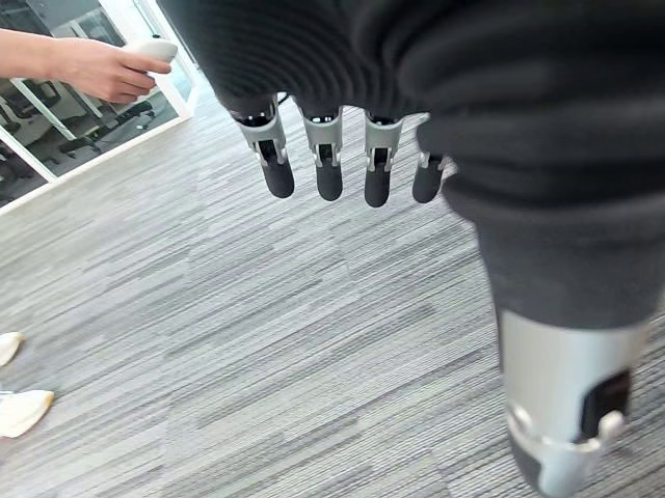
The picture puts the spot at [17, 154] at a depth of 1.43 m.
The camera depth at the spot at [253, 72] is 0.08 m.
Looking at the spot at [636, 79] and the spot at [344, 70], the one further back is the spot at [344, 70].
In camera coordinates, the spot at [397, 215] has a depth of 0.69 m.
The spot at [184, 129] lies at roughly 1.54 m from the camera.
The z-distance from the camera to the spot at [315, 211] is 0.79 m.
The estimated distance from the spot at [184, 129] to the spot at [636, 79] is 1.80 m.
